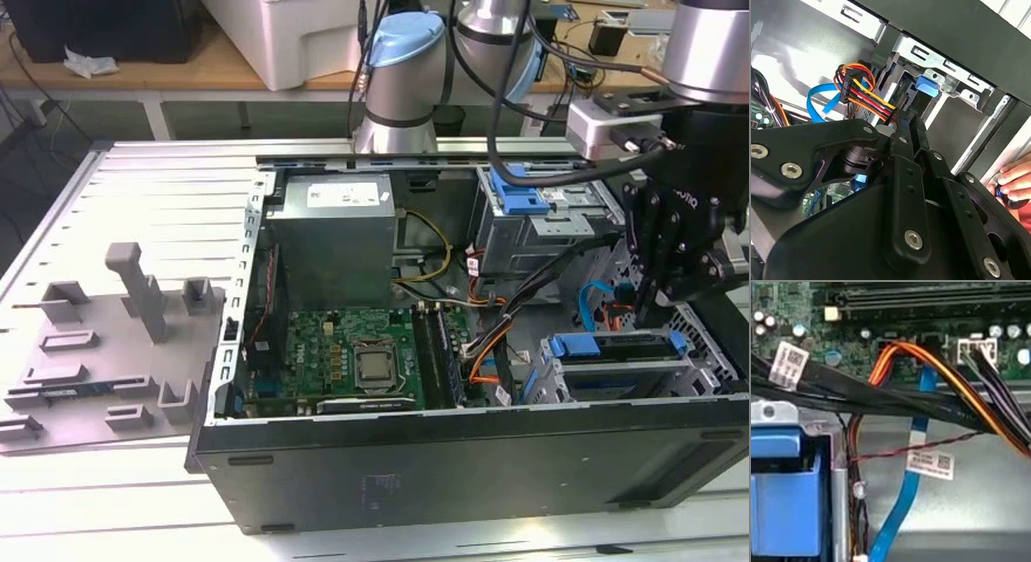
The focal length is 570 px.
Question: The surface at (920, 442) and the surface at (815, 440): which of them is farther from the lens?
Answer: surface at (920, 442)

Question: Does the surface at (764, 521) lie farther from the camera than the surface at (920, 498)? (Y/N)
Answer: N.

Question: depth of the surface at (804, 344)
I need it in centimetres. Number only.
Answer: 30.7

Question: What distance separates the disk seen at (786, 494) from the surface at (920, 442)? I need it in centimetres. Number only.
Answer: 11.2

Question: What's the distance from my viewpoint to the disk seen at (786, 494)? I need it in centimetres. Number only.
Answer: 17.1

